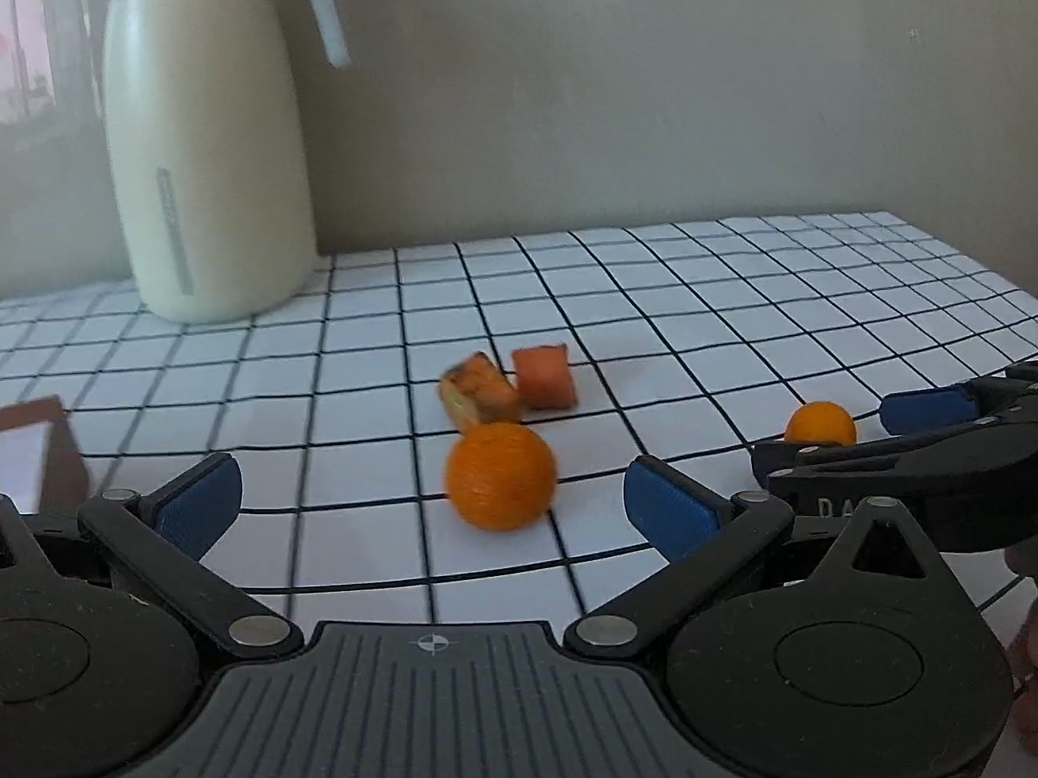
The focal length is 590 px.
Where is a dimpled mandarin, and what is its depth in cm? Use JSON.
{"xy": [502, 472], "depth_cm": 19.4}
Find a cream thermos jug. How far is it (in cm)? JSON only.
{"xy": [207, 158], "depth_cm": 32.3}
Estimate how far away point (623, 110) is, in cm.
45.3
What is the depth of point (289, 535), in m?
0.210
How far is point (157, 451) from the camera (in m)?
0.257
